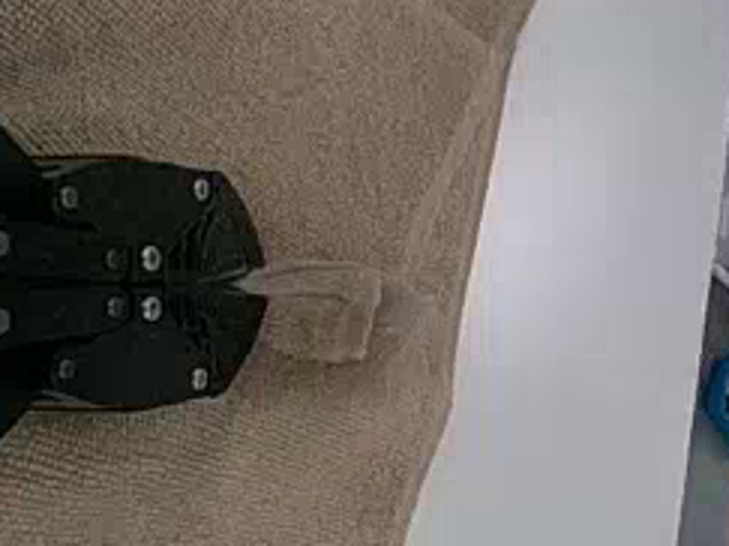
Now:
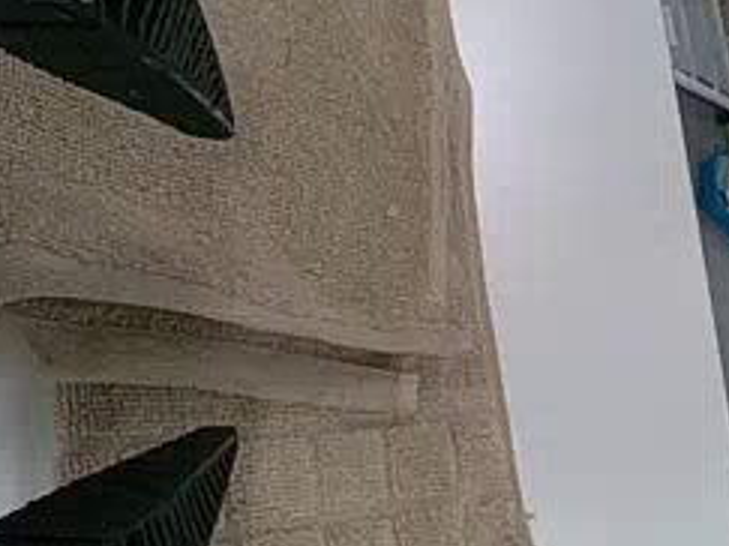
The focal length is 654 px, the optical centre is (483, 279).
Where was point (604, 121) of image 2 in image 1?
[593, 488]
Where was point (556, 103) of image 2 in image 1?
[542, 467]
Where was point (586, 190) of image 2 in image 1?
out of view
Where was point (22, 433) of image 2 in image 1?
out of view
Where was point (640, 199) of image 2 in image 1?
out of view
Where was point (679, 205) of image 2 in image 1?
out of view
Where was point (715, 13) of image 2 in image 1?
out of view
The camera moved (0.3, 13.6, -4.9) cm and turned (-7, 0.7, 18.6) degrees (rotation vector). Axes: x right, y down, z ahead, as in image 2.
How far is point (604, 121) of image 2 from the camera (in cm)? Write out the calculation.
Match in image 1: (593, 488)
Lens distortion: small
With the camera's turn undone = (593, 488) rotated by (7, -0.7, -18.6) degrees = (629, 361)
Shift in y = 361 - 121 = 240 px
Pixels from centre = 361 - 279 = 82 px
Depth = (focal length * move down - pixels from centre * move ahead) / shift = (654 * 13.6 - 82 * (-4.9)) / 240 = (8894.4 - (-401.8)) / 240 = 9296.2 / 240 = 38.7 cm
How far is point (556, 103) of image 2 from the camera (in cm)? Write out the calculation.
Match in image 1: (542, 467)
Lens distortion: small
With the camera's turn undone = (542, 467) rotated by (7, -0.7, -18.6) degrees = (575, 358)
Shift in y = 358 - 103 = 255 px
Pixels from centre = 358 - 279 = 79 px
Depth = (focal length * move down - pixels from centre * move ahead) / shift = (654 * 13.6 - 79 * (-4.9)) / 255 = (8894.4 - (-387.1)) / 255 = 9281.5 / 255 = 36.4 cm
